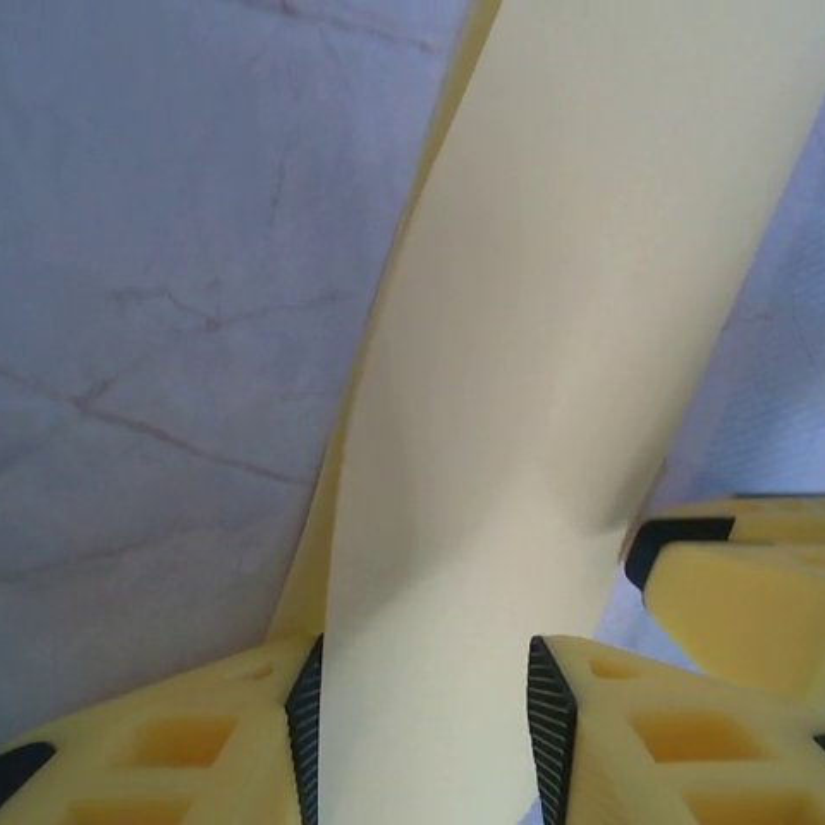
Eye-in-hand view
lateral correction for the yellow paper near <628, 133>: Right.
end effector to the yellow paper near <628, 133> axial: 4.1 cm.
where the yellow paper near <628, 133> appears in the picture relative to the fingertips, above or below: Above.
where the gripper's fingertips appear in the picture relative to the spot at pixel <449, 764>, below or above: Above.
